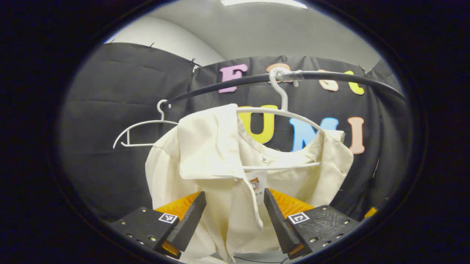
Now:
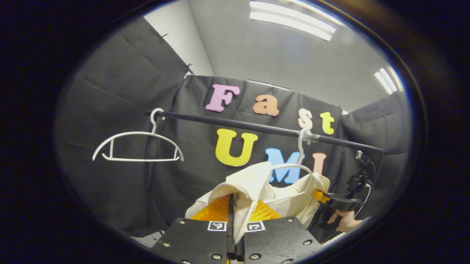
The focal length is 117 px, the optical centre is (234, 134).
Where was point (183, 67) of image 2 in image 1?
[188, 63]
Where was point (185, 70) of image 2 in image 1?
[191, 65]
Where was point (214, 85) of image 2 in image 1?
[221, 69]
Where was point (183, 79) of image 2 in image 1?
[192, 73]
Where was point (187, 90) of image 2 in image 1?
[197, 81]
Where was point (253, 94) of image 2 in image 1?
[262, 66]
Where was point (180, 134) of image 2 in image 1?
hidden
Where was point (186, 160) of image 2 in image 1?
hidden
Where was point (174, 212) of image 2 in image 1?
hidden
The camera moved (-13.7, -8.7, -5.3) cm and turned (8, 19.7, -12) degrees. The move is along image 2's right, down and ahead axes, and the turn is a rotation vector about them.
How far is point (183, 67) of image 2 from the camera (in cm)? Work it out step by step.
Same point in image 1: (188, 63)
Lens distortion: too large to triangulate
Depth ≈ 109.3 cm
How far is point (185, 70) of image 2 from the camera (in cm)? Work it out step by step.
Same point in image 1: (191, 65)
Lens distortion: too large to triangulate
Depth ≈ 114.2 cm
